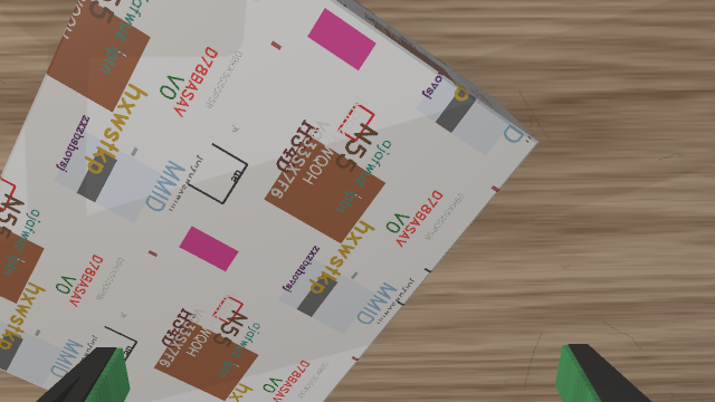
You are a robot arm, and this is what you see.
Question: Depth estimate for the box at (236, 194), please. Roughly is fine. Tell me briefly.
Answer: 167 millimeters or so.

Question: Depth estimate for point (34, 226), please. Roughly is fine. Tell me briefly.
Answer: Point (34, 226) sits about 170 millimeters away.

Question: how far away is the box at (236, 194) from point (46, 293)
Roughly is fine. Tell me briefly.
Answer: The distance is about 72 millimeters.

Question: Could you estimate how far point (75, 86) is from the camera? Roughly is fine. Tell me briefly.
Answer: 153 millimeters from the camera.

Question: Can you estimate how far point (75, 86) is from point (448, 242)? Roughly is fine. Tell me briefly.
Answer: I'd say 116 millimeters.

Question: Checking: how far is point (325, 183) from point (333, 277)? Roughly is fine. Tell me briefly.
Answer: Looks like 32 millimeters.

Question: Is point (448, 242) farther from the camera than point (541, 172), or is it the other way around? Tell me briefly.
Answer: Point (541, 172) is further.

